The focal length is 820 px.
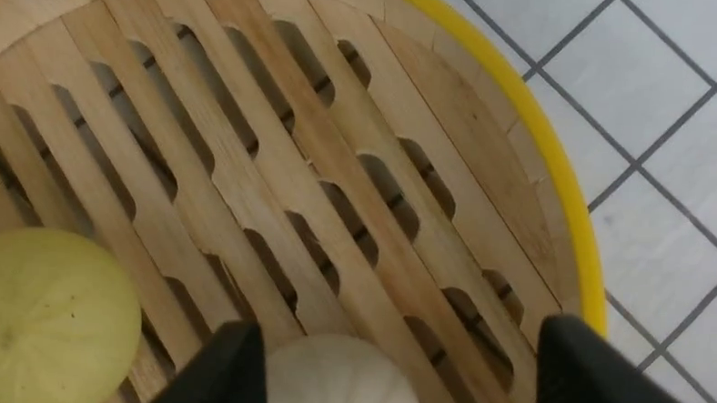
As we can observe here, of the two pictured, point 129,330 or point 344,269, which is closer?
point 129,330

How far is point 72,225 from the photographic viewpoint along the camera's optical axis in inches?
10.42

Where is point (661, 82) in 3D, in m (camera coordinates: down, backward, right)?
(-0.043, -0.296, 0.109)

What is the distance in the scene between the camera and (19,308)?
0.740 feet

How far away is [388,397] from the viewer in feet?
0.742

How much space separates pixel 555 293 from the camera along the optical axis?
24.1cm

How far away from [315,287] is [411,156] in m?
0.053

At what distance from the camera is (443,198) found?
0.271 metres

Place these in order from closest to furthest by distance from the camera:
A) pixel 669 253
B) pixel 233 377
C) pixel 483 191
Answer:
1. pixel 233 377
2. pixel 483 191
3. pixel 669 253

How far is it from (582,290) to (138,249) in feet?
0.447

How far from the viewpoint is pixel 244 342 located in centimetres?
10.7

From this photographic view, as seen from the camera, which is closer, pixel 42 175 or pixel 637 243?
pixel 42 175

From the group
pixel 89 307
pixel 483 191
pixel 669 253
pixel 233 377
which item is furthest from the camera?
pixel 669 253

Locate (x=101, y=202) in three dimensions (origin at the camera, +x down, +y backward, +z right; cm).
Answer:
(0.0, -26.5, -8.2)

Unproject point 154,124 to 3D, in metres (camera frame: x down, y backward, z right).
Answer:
(-0.025, -0.269, -0.067)

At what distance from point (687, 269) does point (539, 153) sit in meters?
0.093

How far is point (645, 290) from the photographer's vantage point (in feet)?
0.942

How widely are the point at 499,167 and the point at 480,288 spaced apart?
3.8 cm

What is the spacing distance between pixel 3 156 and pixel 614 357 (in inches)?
9.00

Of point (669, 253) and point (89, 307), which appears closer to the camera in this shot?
point (89, 307)

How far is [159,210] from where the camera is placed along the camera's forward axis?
0.266 m

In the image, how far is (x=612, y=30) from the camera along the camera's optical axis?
0.298m

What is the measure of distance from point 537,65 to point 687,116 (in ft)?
0.185
